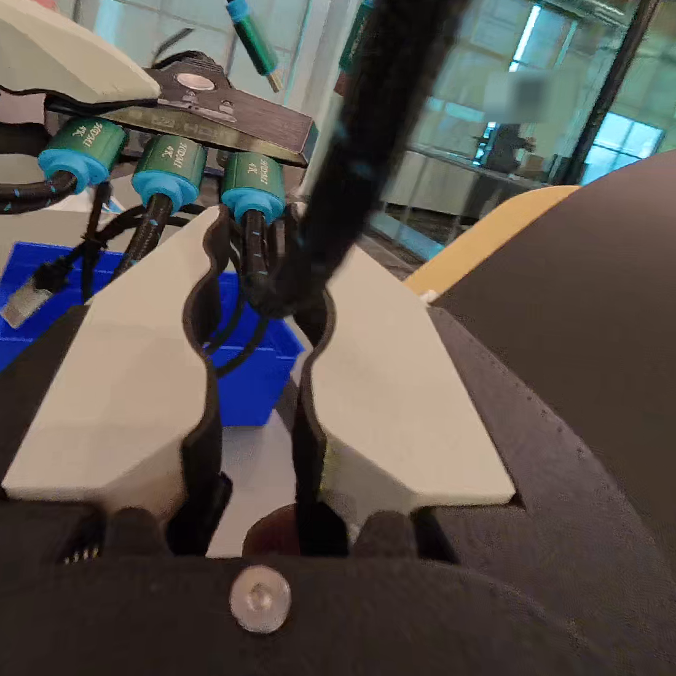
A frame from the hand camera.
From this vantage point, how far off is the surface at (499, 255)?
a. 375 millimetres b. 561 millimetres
a

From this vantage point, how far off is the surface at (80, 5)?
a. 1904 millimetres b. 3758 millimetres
b

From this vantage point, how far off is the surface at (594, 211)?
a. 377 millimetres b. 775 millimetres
a

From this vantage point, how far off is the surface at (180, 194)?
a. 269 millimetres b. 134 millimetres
b

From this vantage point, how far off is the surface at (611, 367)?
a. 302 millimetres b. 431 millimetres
a

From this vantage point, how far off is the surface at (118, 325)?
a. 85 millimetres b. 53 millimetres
a

